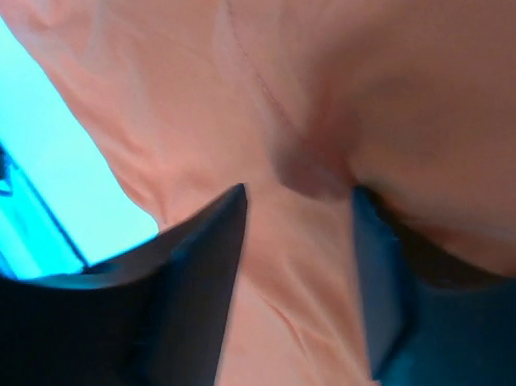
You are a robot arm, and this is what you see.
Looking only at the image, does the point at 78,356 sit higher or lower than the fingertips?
The point at 78,356 is lower in the image.
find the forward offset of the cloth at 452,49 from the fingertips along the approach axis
0.2in along the approach axis.
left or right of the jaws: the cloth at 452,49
Right, judging by the image.
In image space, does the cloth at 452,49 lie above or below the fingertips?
The cloth at 452,49 appears above the fingertips in the image.
